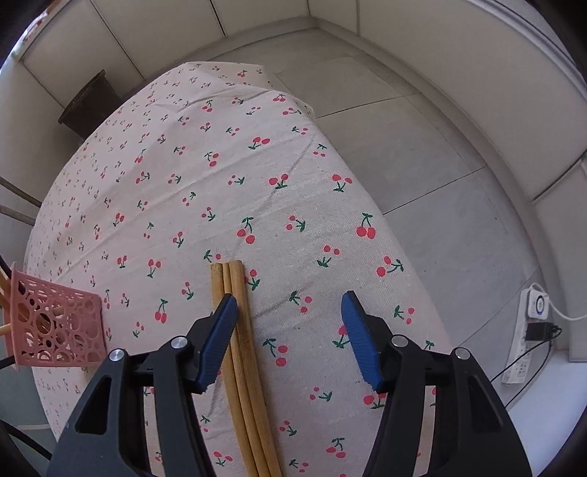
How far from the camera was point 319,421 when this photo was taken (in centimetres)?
10.1

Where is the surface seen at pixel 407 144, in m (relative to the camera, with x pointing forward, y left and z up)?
(0.440, -0.275, 0.228)

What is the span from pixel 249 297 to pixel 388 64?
0.820 m

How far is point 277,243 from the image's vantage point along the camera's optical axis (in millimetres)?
139

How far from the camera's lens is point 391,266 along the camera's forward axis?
12.3 centimetres

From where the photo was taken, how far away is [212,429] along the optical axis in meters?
0.106

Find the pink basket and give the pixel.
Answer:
[55, 326]

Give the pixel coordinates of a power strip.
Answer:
(518, 353)

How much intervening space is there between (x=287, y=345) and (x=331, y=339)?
0.082 feet

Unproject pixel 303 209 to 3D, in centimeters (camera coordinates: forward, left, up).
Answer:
(14.3, -0.9, 2.1)

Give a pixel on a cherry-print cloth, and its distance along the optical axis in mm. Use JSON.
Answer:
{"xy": [183, 165], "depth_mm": 174}

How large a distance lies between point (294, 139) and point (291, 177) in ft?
0.123

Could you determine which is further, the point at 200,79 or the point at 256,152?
the point at 200,79

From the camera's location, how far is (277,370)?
116 millimetres

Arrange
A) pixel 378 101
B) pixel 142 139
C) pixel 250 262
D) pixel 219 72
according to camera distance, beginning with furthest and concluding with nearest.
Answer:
pixel 378 101 → pixel 219 72 → pixel 142 139 → pixel 250 262

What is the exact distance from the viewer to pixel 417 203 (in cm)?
39.6

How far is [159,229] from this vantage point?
159mm

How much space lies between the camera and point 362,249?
0.423 ft

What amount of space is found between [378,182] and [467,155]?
0.286 m

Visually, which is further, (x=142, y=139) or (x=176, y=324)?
(x=142, y=139)
